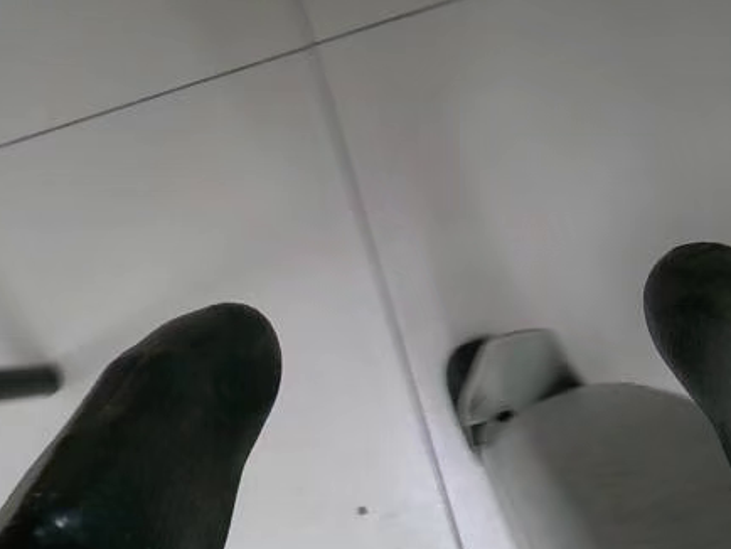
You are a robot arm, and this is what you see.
deeper of the spot at pixel (192, 420) and the spot at pixel (21, 332): spot at pixel (21, 332)
the spot at pixel (315, 15) range from camera (centimetres): 63.4
the spot at pixel (669, 347) vs the spot at pixel (369, 526) closest: spot at pixel (669, 347)
real distance the spot at pixel (369, 526) to the spot at pixel (364, 120) (centimetres): 36.2
distance from camera to the spot at pixel (364, 120) (centimetres): 62.7
